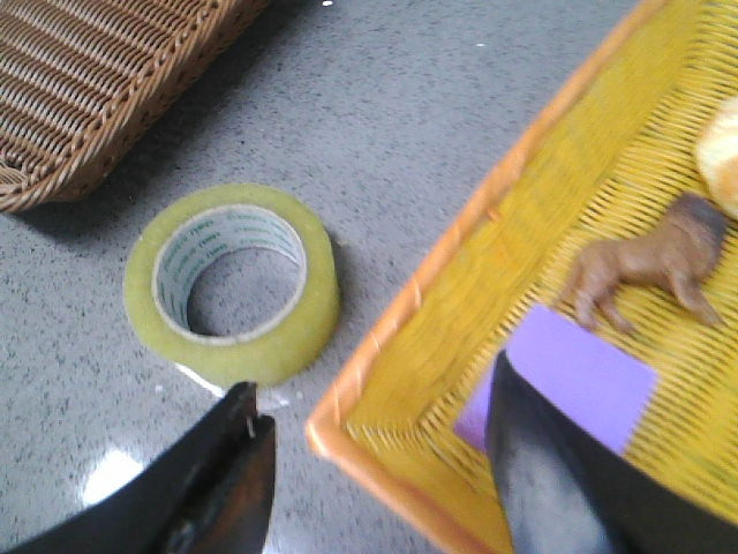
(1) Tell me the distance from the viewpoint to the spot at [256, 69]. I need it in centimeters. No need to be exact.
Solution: 42 cm
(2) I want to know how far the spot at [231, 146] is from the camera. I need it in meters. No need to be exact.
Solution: 0.40 m
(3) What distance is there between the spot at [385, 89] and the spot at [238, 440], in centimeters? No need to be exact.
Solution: 36 cm
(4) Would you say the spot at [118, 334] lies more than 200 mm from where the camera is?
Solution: yes
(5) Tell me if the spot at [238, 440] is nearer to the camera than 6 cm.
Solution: no
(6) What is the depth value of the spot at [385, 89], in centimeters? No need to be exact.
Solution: 41 cm
